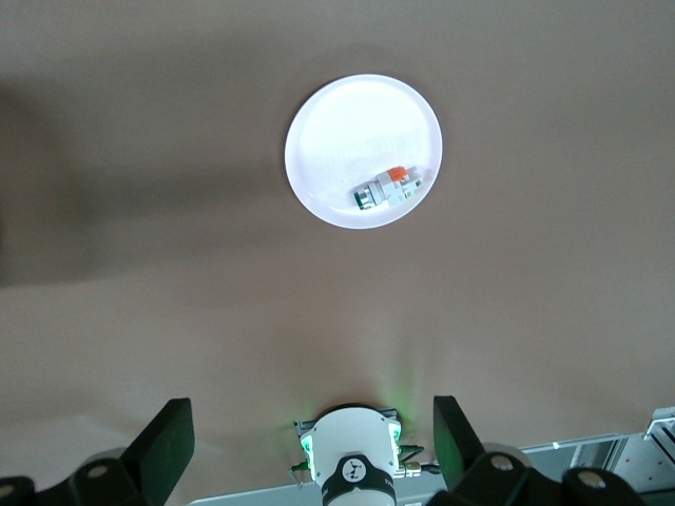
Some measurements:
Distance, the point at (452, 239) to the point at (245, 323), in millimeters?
~327 mm

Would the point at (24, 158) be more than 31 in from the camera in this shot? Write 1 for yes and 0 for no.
0

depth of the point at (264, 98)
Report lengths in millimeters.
The point at (264, 98) sits about 449 mm away.

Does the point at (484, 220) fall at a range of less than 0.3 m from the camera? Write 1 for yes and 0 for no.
0

